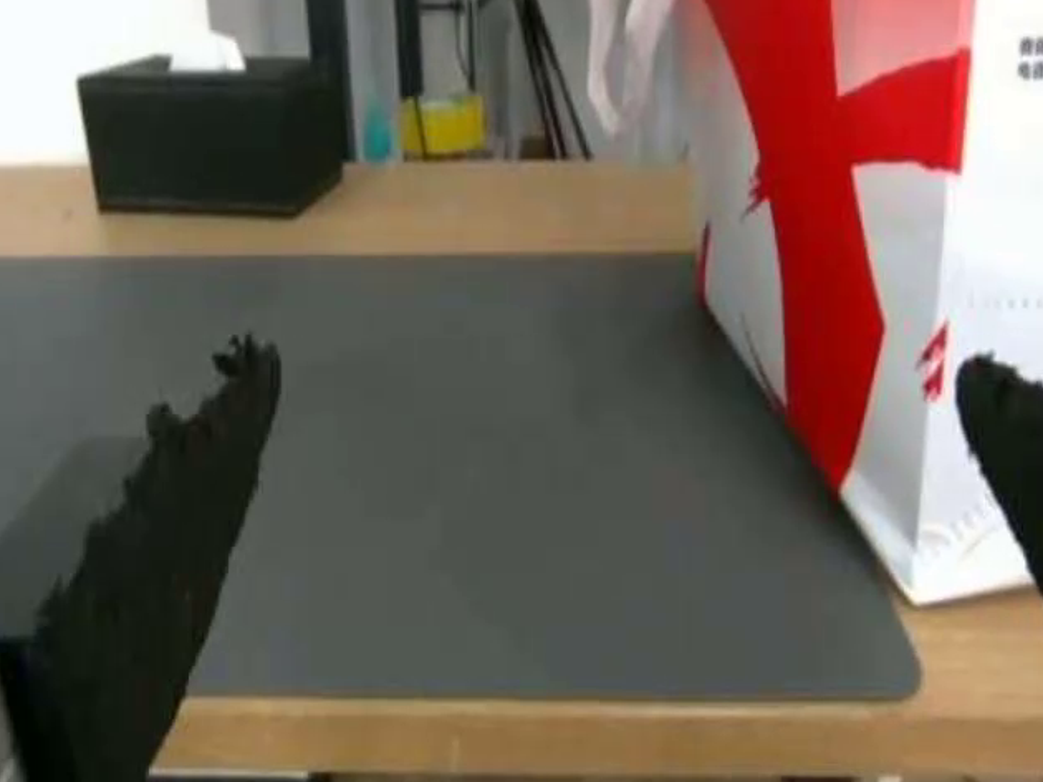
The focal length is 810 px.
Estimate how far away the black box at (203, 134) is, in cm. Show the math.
Real size ≈ 23.2 cm
Opposite edges: (85, 132), (343, 138)
Size in pixels = √((343 − 85)² + (138 − 132)²) = 258 px
Distance = focal length × real size / size in pixels = 810 × 23.2 / 258 = 72.8 cm
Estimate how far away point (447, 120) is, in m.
1.085
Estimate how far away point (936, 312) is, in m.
0.293
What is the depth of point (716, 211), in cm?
41.7
